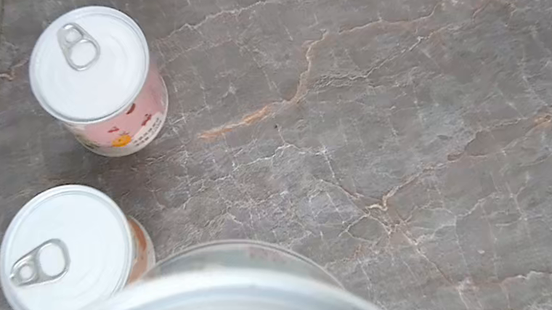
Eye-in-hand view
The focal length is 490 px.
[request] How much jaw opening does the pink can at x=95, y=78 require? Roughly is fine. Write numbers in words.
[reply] seven centimetres
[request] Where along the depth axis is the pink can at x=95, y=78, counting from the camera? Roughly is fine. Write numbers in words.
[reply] thirty centimetres
